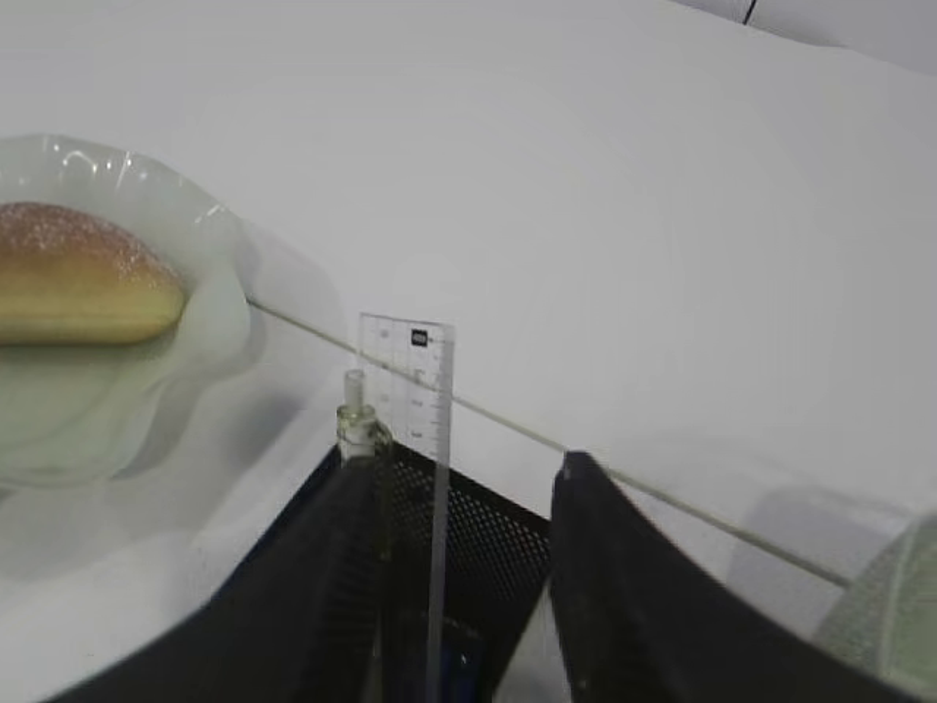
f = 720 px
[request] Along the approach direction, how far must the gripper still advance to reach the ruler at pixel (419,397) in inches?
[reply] around 3.0 inches
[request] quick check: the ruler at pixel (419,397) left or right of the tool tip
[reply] left
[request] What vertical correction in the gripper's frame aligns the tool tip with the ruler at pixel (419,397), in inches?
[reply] down by 1.1 inches
